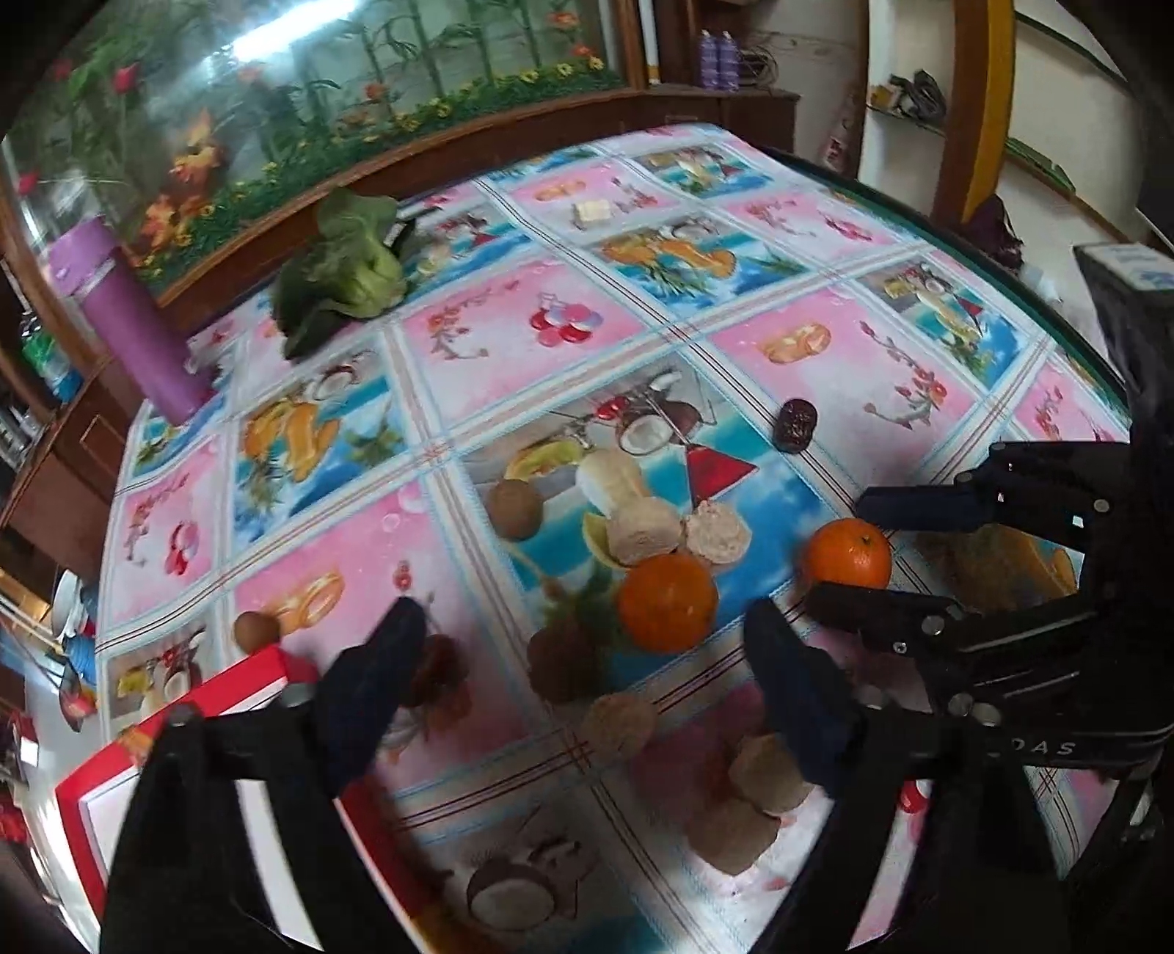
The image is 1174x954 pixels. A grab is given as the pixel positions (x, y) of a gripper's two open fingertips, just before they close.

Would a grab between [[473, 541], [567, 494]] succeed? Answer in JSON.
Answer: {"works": true}

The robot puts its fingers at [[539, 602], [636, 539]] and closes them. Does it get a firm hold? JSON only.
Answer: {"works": false, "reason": "misses"}

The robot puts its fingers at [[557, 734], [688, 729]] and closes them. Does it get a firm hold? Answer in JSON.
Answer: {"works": true}

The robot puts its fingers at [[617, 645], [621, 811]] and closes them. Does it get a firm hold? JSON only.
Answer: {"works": false, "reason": "blocked"}

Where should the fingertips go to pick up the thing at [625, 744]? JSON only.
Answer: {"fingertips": [[569, 753], [677, 698]]}

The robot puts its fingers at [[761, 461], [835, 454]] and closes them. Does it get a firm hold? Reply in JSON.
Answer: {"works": false, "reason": "slips"}

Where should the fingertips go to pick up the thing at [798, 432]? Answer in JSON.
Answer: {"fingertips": [[752, 418], [832, 448]]}

